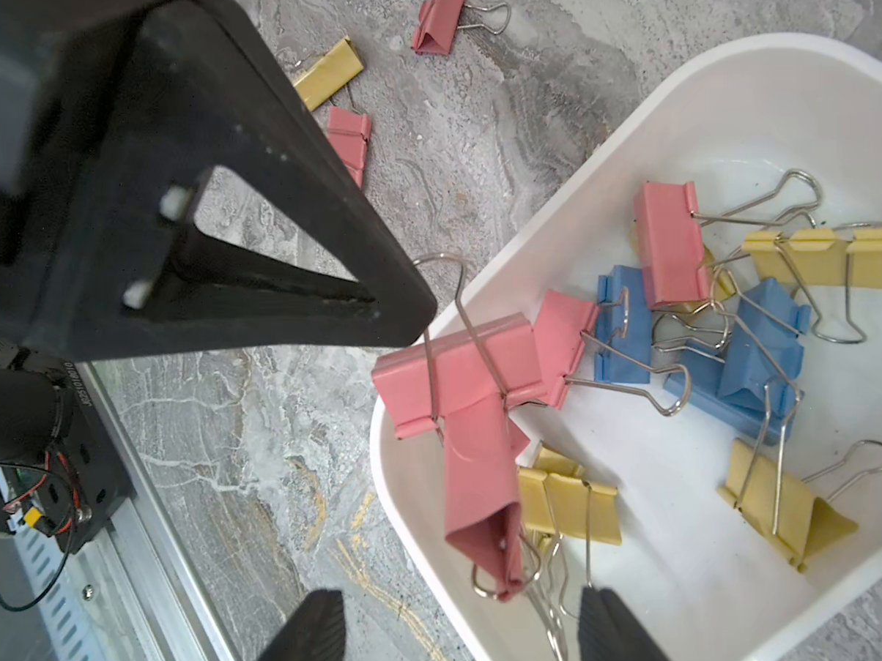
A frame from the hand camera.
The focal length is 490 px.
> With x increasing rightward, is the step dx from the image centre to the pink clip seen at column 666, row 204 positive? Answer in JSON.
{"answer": "yes"}
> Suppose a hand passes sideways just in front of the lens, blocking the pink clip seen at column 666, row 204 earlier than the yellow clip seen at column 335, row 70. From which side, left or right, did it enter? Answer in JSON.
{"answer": "right"}
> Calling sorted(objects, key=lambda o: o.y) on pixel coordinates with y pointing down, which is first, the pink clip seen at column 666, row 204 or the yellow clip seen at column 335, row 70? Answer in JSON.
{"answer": "the yellow clip"}
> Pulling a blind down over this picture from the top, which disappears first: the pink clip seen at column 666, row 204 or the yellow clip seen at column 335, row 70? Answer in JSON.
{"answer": "the yellow clip"}
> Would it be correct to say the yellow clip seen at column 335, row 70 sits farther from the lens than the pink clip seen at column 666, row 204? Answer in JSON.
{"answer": "yes"}
